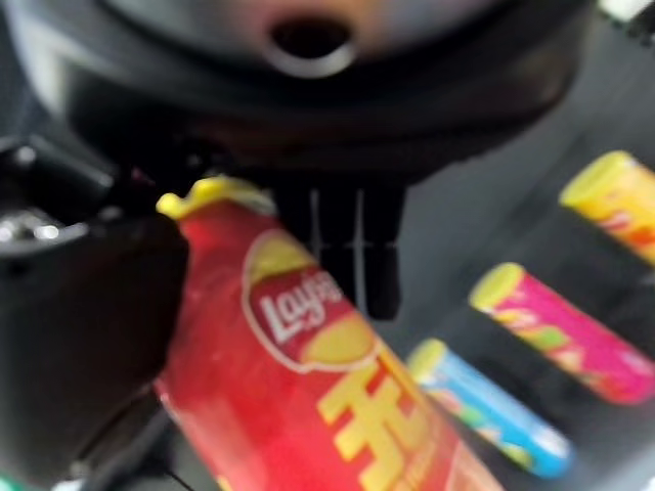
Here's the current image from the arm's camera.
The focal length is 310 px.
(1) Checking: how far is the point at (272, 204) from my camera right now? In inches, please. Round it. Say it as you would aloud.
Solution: Four inches
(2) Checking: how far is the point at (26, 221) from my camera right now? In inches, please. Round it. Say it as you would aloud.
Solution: Three inches
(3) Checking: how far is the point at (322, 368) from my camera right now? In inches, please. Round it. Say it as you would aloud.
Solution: Three inches
